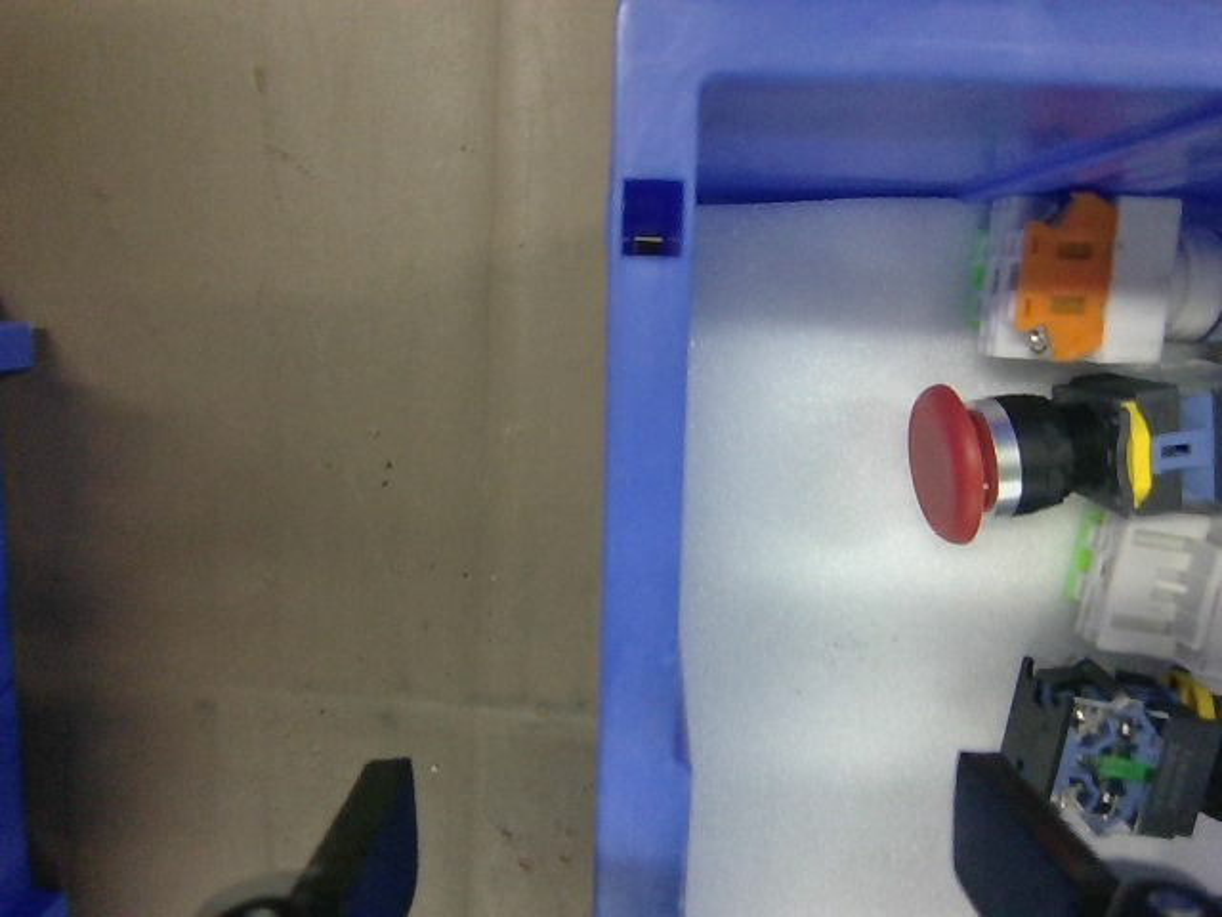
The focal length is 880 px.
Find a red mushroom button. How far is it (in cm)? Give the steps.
Location: (963, 465)
Edge pixels: (933, 387), (960, 543)
Apparent size = √((960 - 933)² + (543 - 387)²) = 158 px
True size ≈ 3.8 cm
Depth = focal length × true size / apparent size = 880 × 3.8 / 158 = 21.2 cm
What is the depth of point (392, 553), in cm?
26.5
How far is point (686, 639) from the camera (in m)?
0.241
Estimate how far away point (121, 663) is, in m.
0.275
